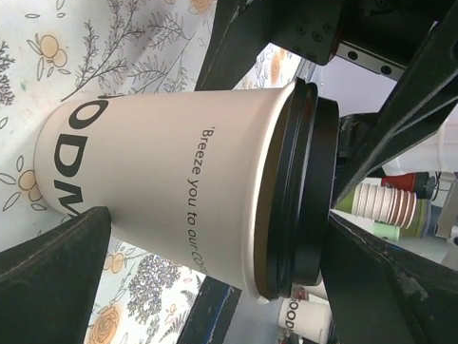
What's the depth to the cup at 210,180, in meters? I'd say 0.119 m.
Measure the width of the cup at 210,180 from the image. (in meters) Maybe 0.069 m.
